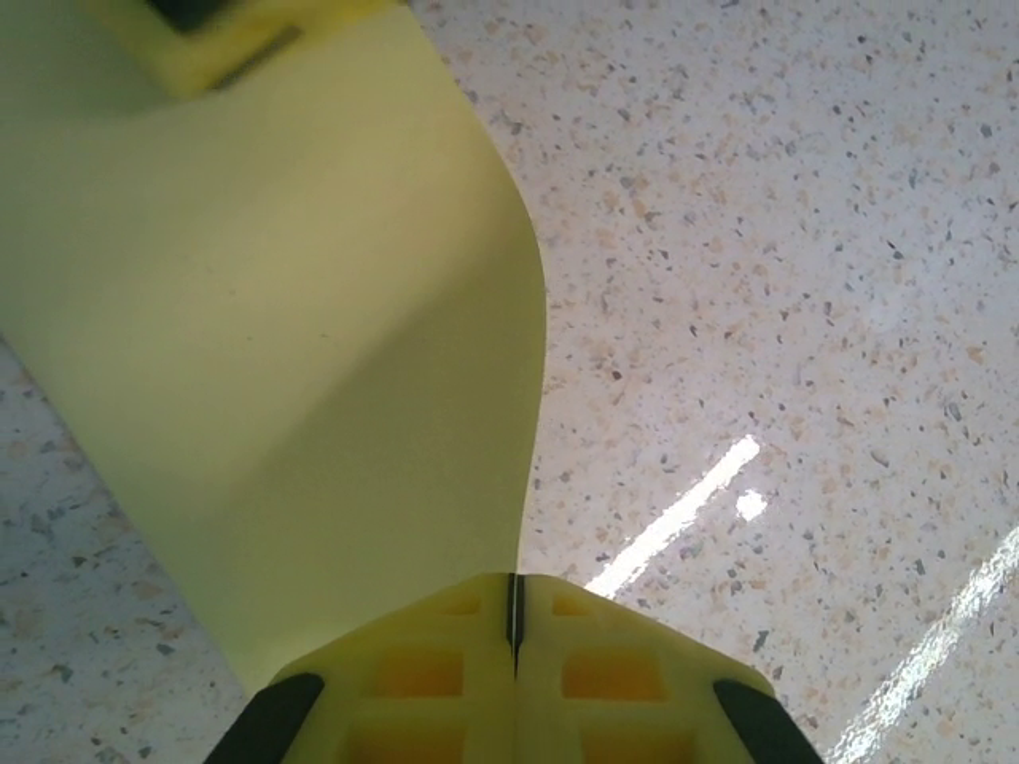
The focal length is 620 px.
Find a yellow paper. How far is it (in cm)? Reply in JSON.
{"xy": [274, 293], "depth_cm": 12.4}
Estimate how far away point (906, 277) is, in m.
0.159
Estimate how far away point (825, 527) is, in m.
0.151
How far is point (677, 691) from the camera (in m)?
0.060
